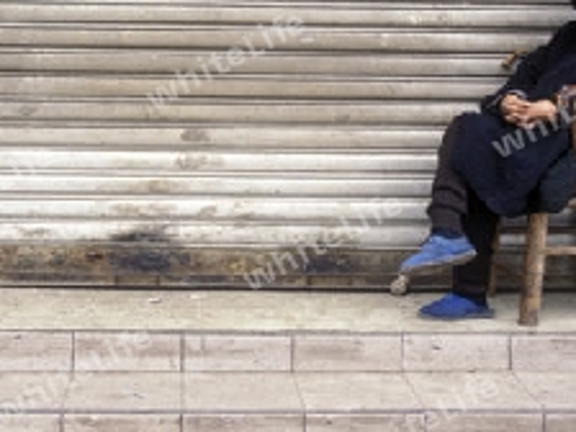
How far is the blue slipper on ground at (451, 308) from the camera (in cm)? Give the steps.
Endpoints: (418, 312), (493, 312)
Physical span ≈ 35.9 cm
Span in pixels = 493 − 418 = 75 px
Focal length ≈ 1140 px
Distance = focal length × physical span / span in pixels = 1140 × 35.9 / 75 = 545.7 cm
